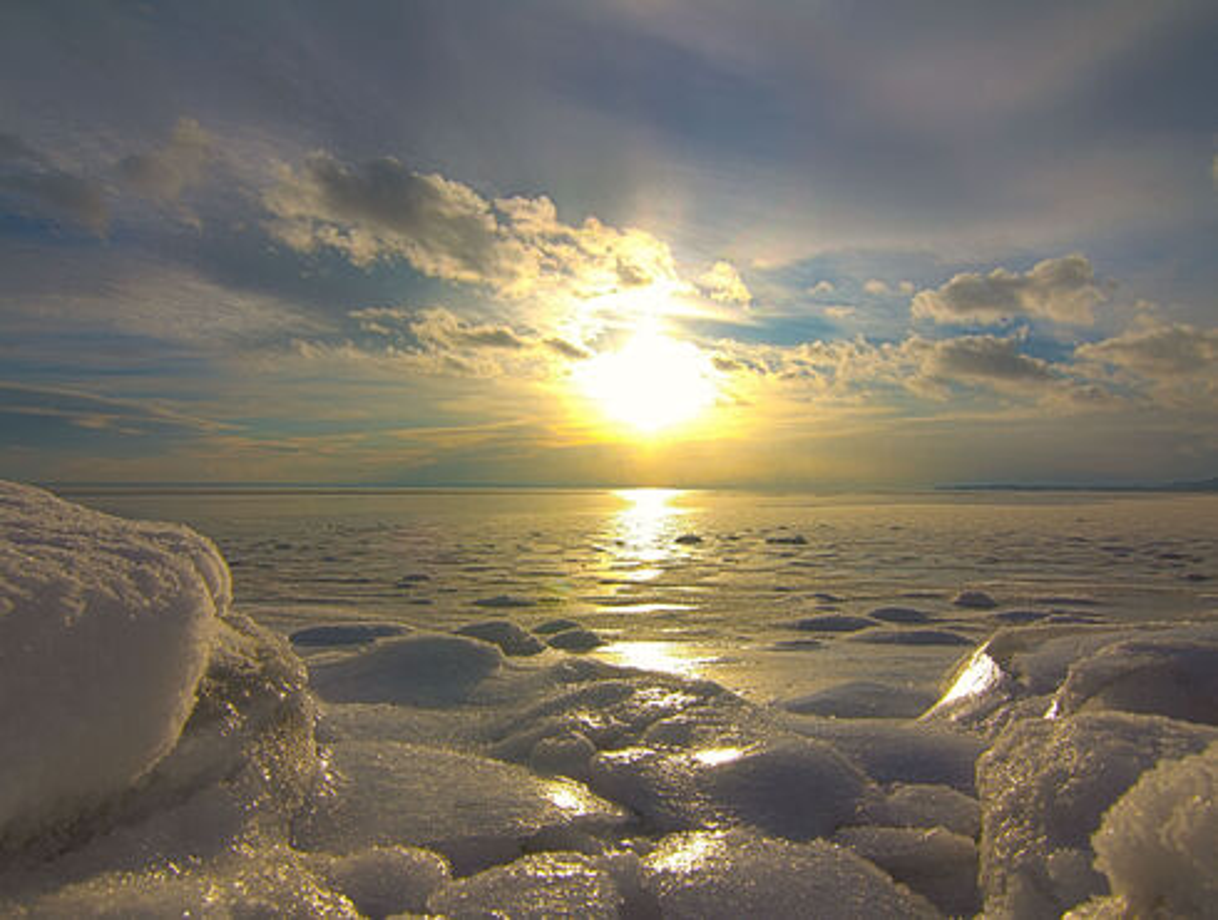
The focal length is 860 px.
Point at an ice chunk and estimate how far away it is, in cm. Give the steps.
Position in the image: (443, 804)
Opposite edges: (316, 799), (622, 814)
Span in pixels = sqrt((622 - 316)**2 + (814 - 799)**2) = 306 px
True span ~ 60.0 cm
Distance from the camera = focal length * true span / span in pixels = 860 * 60.0 / 306 = 168.6 cm
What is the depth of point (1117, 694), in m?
1.848
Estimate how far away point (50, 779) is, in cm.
130.1
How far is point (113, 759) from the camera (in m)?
1.375
